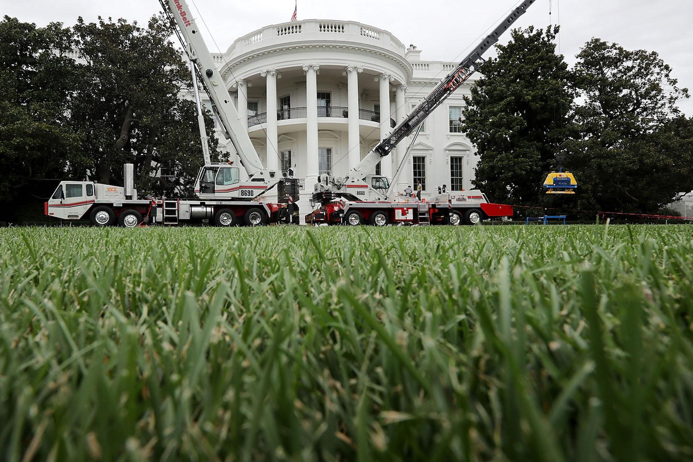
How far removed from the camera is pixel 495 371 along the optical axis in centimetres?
55

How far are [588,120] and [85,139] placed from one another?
25.6 m

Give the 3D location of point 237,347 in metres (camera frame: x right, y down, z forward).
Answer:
(-0.16, 0.17, 0.59)

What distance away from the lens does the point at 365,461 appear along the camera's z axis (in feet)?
1.06

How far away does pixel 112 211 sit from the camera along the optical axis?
1487 cm

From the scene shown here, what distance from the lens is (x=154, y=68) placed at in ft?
69.7

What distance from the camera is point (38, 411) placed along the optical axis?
420 mm

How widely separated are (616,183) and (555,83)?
5756 millimetres

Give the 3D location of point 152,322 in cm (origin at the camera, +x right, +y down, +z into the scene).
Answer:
(-36, 17, 72)

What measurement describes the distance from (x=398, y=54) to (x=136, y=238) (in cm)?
2677

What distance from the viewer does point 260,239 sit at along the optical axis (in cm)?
311

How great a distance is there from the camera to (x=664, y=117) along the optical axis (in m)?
22.2

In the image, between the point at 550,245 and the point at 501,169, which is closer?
the point at 550,245

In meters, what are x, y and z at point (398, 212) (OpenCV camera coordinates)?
(2.19, -0.76, 17.72)

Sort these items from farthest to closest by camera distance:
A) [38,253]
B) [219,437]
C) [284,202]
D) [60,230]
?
1. [284,202]
2. [60,230]
3. [38,253]
4. [219,437]

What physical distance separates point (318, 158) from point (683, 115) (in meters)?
19.1

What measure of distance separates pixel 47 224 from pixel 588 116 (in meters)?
26.1

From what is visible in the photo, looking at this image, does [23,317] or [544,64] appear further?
[544,64]

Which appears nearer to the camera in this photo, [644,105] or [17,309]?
[17,309]

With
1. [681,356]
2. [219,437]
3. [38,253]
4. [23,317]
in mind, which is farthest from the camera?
[38,253]

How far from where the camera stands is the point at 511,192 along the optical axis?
23.0 meters

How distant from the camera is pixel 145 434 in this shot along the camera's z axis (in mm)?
397

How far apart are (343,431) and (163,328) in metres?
0.40
